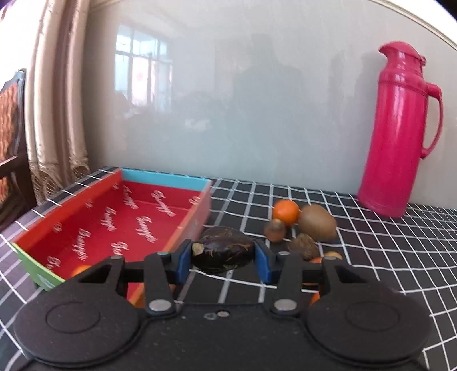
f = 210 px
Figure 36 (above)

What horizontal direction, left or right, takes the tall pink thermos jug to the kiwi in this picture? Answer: Left.
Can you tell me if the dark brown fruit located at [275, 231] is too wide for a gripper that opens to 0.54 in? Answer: Yep.
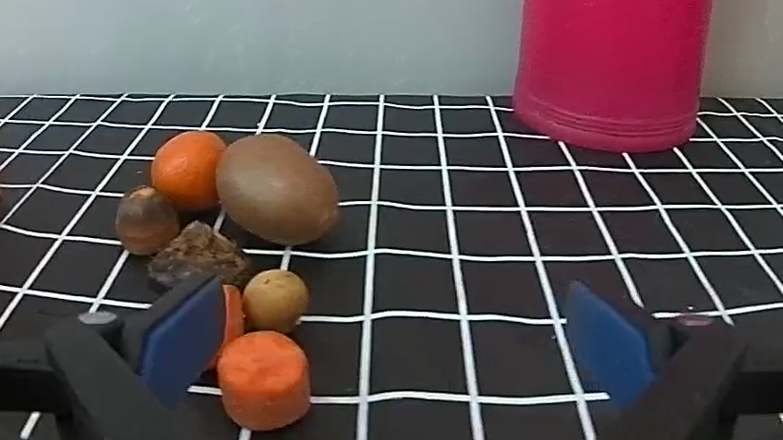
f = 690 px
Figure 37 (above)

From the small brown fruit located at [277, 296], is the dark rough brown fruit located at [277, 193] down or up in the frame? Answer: Up.
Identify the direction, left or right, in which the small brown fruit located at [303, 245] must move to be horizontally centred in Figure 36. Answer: Left.
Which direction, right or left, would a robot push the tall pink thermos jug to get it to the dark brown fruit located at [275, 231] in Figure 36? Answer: Left.
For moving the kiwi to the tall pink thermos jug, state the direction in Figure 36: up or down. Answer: Up.
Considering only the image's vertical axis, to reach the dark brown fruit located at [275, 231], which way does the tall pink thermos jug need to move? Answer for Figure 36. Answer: Down.
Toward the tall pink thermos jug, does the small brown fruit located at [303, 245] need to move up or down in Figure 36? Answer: Up.
